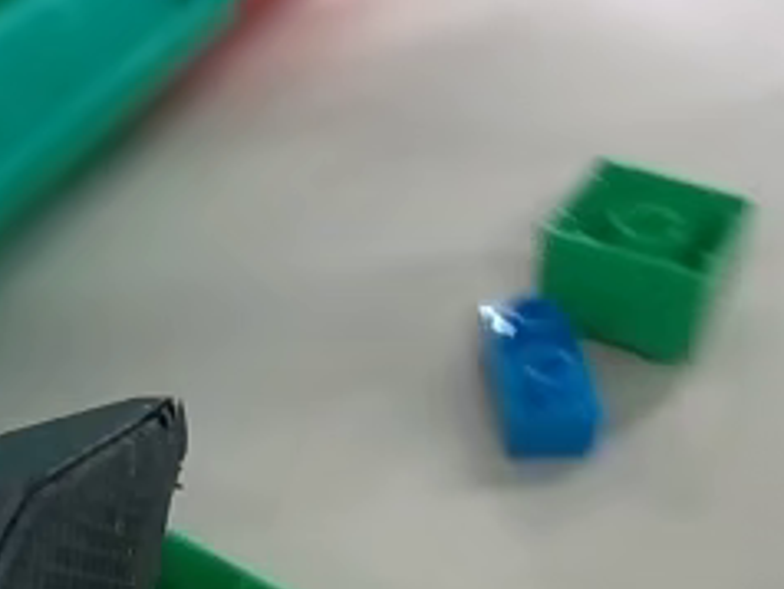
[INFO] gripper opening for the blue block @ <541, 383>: 17mm
